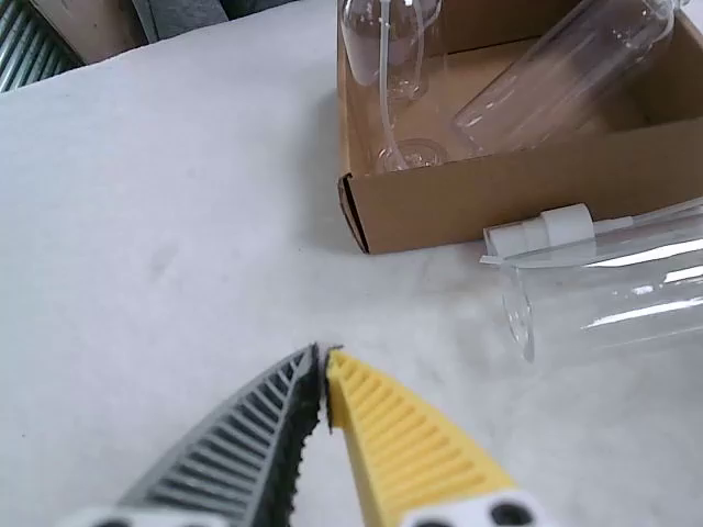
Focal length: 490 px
What depth would a depth sensor at the camera report for the open bottle located at column 615, row 298, in m? Answer: Approx. 0.235 metres
From where this photo was taken, how far away is point column 185, row 384, in m? Answer: Approx. 0.257 metres
Assess if point column 481, row 224 is at a larger distance from the camera than point column 277, row 198. (yes/no) Answer: No
Point column 615, row 122 is less than 0.6 metres from camera, true? (yes/no) Answer: Yes
